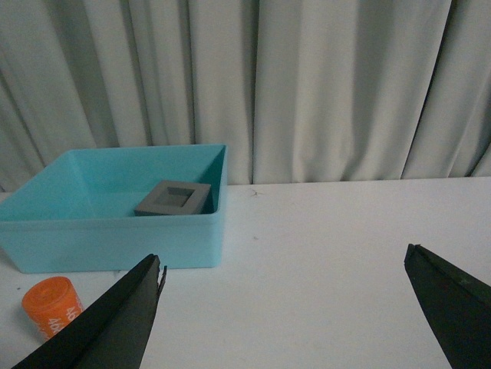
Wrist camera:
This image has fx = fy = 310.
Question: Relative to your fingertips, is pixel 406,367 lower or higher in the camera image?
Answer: Lower.

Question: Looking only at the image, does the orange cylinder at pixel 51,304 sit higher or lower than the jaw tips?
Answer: Lower.

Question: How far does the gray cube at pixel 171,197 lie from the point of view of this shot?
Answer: 48.9cm.

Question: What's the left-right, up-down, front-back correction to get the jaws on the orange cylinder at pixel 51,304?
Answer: Left by 20.5cm, down by 18.5cm, forward by 13.0cm.

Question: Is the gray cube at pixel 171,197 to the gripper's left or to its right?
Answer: Left.

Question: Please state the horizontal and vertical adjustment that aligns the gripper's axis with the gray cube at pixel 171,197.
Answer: Left by 12.8cm, down by 18.9cm.

